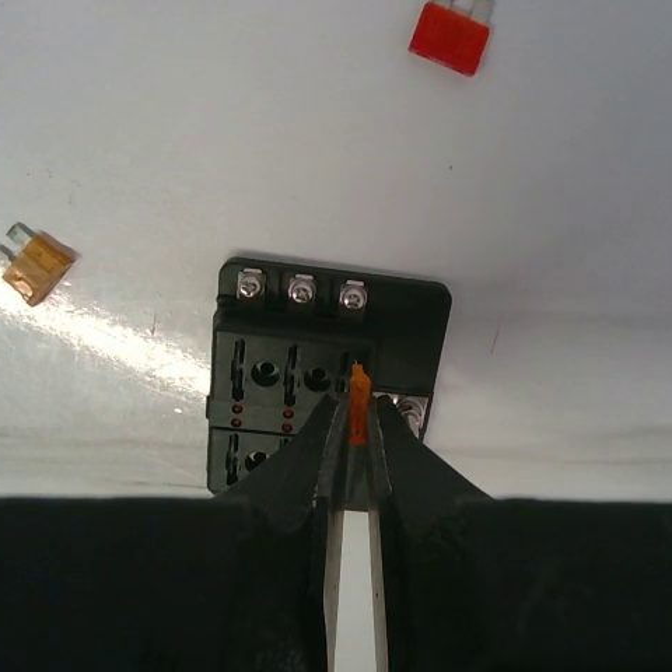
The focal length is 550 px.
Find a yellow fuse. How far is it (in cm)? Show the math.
Position in the image: (44, 259)
Opposite edges: (10, 284), (49, 236)
Size in pixels = √((49 − 10)² + (284 − 236)²) = 62 px
Actual size ≈ 1.9 cm
Depth = focal length × actual size ÷ size in pixels = 550 × 1.9 ÷ 62 = 16.9 cm
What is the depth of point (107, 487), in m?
0.193
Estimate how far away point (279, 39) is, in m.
0.145
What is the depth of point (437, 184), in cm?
16.0
